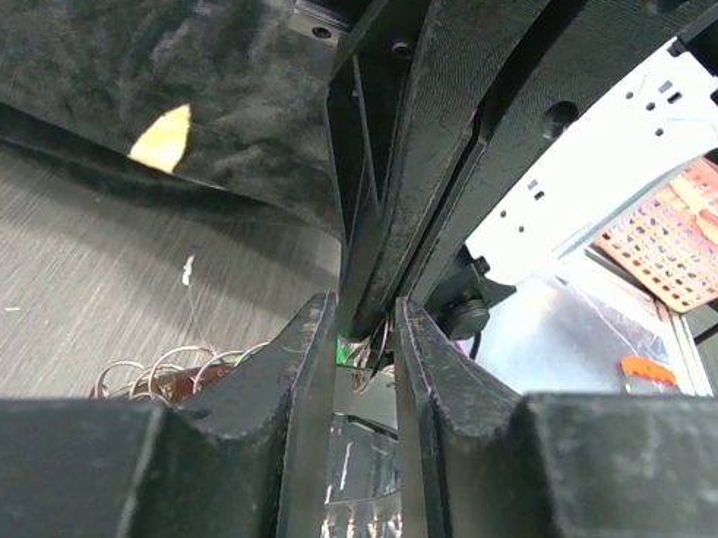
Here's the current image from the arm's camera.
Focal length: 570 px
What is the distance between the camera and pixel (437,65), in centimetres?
Roughly 11.7 centimetres from the viewpoint.
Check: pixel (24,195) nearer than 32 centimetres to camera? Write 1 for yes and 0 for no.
0
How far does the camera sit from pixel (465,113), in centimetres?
Its depth is about 12.6 centimetres.
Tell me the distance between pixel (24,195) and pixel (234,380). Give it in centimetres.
Approximately 42.4 centimetres.
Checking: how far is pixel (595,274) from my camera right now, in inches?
34.0 inches.
